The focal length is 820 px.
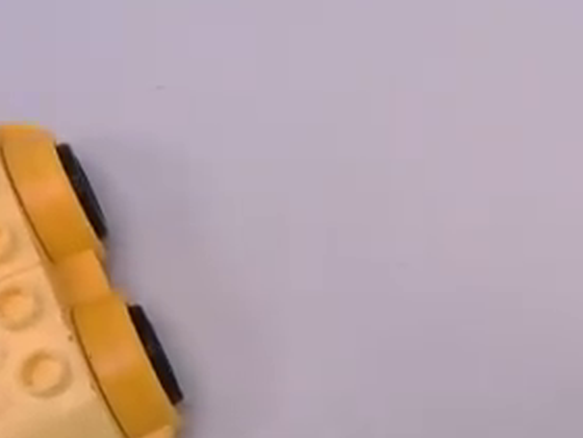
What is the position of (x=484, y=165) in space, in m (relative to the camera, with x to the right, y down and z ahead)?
(0.058, -0.016, 0.242)

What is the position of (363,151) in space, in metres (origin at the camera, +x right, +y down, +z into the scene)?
(0.022, -0.020, 0.243)

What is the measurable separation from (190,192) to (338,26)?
0.072 metres

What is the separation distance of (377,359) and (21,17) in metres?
0.147

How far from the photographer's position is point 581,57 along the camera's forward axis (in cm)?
25.7

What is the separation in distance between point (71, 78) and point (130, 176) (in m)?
0.036

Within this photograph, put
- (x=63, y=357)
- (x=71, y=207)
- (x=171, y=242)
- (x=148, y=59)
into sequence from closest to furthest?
(x=63, y=357) < (x=71, y=207) < (x=171, y=242) < (x=148, y=59)

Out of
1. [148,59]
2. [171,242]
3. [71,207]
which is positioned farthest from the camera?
[148,59]

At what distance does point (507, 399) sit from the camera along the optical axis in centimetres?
21.8

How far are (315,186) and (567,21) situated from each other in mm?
104

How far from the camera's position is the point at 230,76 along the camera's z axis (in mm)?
252

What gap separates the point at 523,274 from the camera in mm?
230

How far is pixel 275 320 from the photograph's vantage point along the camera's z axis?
225mm

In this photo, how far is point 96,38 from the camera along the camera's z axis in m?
0.255

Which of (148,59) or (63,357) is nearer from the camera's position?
(63,357)

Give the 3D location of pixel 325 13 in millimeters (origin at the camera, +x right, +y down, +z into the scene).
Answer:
(11, -65, 260)

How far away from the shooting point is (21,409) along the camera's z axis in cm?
18.0

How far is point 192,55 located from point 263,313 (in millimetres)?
83

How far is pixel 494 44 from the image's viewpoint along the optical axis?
0.258 m

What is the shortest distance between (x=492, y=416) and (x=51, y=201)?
0.409ft

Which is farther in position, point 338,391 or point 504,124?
point 504,124

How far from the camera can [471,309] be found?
0.743 feet

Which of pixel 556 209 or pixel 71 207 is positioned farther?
pixel 556 209
